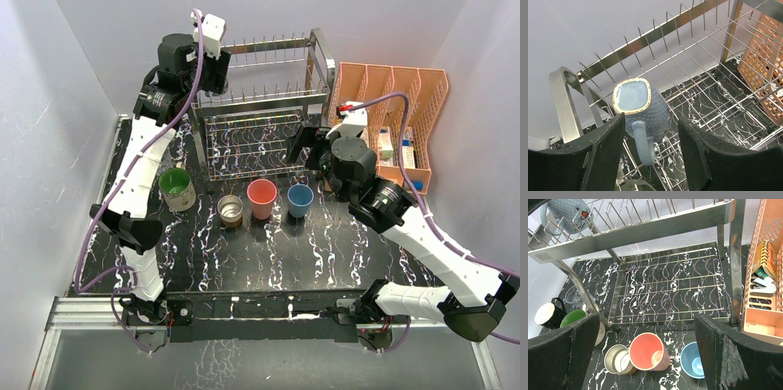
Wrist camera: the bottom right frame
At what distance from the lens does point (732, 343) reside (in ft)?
0.262

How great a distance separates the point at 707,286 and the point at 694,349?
24.8cm

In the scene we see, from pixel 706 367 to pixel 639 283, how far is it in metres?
0.570

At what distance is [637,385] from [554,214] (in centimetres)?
46.6

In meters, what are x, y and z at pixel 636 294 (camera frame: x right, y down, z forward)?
(-0.073, 0.000, 0.646)

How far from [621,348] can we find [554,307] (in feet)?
0.982

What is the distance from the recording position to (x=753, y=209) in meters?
0.524

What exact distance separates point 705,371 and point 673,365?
38.2 cm

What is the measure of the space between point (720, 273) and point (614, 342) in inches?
17.33

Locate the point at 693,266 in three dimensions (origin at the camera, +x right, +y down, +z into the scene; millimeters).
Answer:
(145, -106, 631)

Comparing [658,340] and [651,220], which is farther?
[658,340]

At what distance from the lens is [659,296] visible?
1.991 ft

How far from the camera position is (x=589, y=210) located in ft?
1.108

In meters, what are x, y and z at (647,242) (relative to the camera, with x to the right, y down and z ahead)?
(-0.034, -0.224, 0.720)

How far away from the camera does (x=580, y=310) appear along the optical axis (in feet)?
1.798

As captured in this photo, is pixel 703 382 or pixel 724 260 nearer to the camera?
pixel 703 382

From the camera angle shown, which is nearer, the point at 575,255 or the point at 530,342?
the point at 530,342

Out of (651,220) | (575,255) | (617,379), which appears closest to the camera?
(651,220)

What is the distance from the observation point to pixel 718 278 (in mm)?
571

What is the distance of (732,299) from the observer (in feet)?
1.222

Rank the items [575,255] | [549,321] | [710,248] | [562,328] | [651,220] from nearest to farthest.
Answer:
1. [562,328]
2. [651,220]
3. [575,255]
4. [549,321]
5. [710,248]

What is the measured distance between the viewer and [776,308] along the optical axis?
452 mm

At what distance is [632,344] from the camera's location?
0.406m
